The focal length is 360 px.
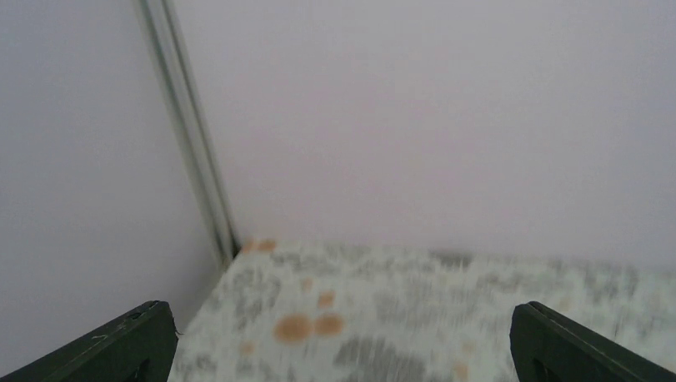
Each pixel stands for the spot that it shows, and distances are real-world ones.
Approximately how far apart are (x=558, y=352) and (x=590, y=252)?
44.7 centimetres

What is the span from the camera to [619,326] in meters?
0.37

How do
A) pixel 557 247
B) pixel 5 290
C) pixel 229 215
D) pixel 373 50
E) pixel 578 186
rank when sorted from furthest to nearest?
1. pixel 229 215
2. pixel 557 247
3. pixel 578 186
4. pixel 373 50
5. pixel 5 290

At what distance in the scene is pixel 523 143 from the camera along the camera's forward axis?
0.38 metres

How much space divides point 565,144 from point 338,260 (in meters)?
0.30

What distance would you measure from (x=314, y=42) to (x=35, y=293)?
13.14 inches

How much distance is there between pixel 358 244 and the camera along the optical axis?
512 mm

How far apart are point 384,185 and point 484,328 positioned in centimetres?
19.4

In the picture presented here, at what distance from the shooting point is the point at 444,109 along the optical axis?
0.38 meters

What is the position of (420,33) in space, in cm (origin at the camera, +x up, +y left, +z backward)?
(15.2, -8.0, -34.8)

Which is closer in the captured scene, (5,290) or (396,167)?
(5,290)

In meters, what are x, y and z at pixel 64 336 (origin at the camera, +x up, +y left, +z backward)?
(-0.127, 0.239, -0.310)

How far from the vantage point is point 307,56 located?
1.264 feet

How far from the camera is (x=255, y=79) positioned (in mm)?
412

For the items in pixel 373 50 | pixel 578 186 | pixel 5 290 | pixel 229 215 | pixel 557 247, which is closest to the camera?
pixel 5 290

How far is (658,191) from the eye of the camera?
37.9 centimetres

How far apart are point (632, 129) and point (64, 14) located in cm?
52.4

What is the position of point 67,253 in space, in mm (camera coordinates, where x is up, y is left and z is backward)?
(-54, 234, -308)

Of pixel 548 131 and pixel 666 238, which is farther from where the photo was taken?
pixel 666 238

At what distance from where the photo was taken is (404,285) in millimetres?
440

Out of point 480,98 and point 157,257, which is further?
point 157,257

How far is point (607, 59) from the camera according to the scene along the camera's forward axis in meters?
0.32

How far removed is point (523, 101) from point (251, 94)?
296 mm
